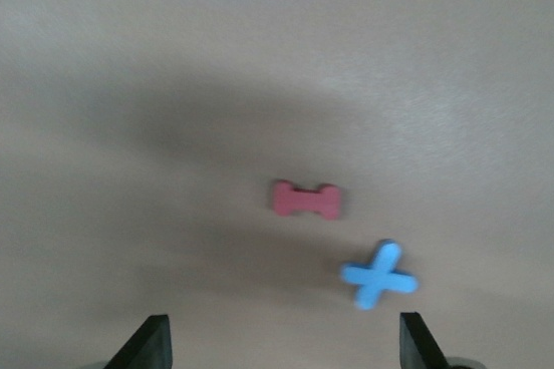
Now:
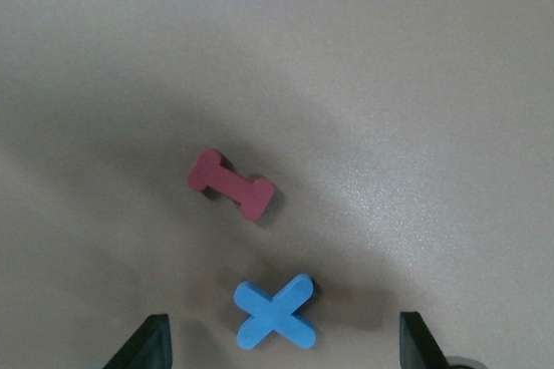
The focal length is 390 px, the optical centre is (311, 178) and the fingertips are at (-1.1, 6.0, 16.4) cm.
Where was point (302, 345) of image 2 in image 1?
[409, 290]
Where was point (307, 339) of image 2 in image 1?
[410, 284]
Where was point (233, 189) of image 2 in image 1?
[309, 203]
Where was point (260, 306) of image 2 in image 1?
[364, 275]
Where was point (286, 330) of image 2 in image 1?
[391, 284]
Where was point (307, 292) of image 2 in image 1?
[396, 252]
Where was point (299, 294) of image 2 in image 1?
[390, 256]
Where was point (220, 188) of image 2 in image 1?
[298, 207]
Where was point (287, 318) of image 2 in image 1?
[389, 276]
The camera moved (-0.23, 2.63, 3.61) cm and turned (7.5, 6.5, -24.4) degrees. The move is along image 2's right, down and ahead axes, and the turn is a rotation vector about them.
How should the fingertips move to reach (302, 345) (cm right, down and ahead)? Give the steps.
Match in image 1: (409, 290)
Lens distortion: small
Without the rotation = (409, 290) rotated by (-7.5, -6.5, 24.4) degrees = (301, 367)
Shift in y = 367 - 345 = 22 px
Pixels from centre = 367 - 178 = 189 px
Depth = (focal length * move down - pixels from centre * move ahead) / shift = (390 * 2.63 - 189 * 3.61) / 22 = (1025.7 - 682.29) / 22 = 343.41 / 22 = 15.6 cm
Right of the camera = (x - centre x) * depth / focal length = (302 - 311) * 15.6 / 390 = -0.4 cm
Down from the camera = (y - centre y) * depth / focal length = (345 - 178) * 15.6 / 390 = 6.7 cm
Offset = (right, down, depth) - fingertips = (-0.4, 6.7, 15.6) - (-1.1, 6.0, 16.4) = (0.7, 0.7, -0.8) cm
If I closed now, would that point be between the fingertips? yes
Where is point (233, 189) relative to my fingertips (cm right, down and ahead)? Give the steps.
Match in image 1: (309, 203)
Lens distortion: small
Without the rotation = (309, 203) rotated by (-7.5, -6.5, 24.4) degrees = (244, 241)
Shift in y = 241 - 189 = 52 px
Pixels from centre = 241 - 178 = 63 px
Depth = (focal length * move down - pixels from centre * move ahead) / shift = (390 * 2.63 - 63 * 3.61) / 52 = (1025.7 - 227.43) / 52 = 798.27 / 52 = 15.4 cm
Right of the camera = (x - centre x) * depth / focal length = (233 - 311) * 15.4 / 390 = -3.1 cm
Down from the camera = (y - centre y) * depth / focal length = (189 - 178) * 15.4 / 390 = 0.4 cm
Offset = (right, down, depth) - fingertips = (-3.1, 0.4, 15.4) - (-1.1, 6.0, 16.4) = (-2.0, -5.6, -1.0) cm
If I closed now, would that point be between the fingertips? no
